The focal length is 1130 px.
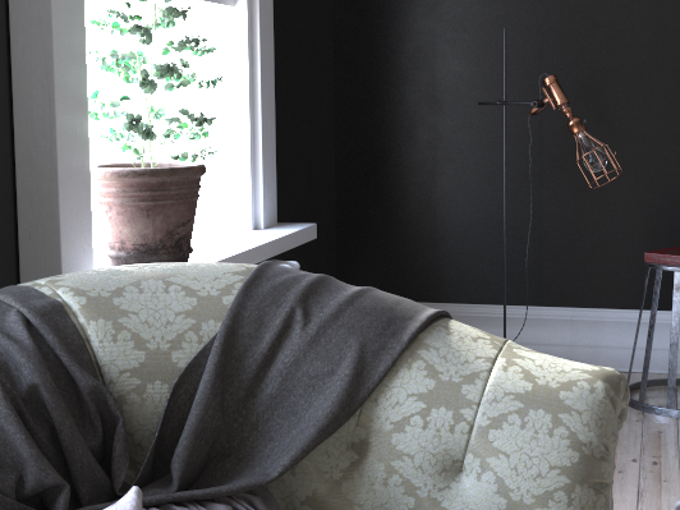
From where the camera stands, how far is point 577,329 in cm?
604

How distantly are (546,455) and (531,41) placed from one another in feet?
13.8

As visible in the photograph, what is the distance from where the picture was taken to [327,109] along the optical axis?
6148 millimetres

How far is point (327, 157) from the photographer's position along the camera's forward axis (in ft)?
20.2

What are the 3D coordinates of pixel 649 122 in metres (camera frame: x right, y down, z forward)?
(1.61, -0.69, 5.81)

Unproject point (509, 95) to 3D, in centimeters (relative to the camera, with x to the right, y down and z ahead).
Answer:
(90, -85, 599)

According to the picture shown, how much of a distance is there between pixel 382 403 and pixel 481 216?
13.4 feet

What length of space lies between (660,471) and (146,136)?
240 cm

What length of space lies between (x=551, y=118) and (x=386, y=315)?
13.0 ft

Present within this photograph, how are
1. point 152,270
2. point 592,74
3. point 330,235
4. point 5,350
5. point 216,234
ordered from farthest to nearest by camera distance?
point 330,235, point 592,74, point 216,234, point 152,270, point 5,350

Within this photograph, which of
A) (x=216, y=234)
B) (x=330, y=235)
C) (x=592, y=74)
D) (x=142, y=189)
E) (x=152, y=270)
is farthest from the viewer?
(x=330, y=235)

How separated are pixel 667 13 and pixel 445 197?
1507 millimetres

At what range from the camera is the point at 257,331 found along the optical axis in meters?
2.14

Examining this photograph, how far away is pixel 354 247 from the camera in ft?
20.8

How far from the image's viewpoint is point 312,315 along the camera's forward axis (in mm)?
2180

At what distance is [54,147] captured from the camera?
3.16 metres

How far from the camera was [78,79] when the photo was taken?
3254 millimetres

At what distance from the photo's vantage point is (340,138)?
20.6 ft

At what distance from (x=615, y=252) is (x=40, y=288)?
4.33 meters

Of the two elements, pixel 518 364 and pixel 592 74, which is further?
pixel 592 74

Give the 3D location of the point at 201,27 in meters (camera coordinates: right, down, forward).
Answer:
(-0.59, -0.96, 4.78)

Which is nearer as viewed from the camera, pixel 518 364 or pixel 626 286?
pixel 518 364
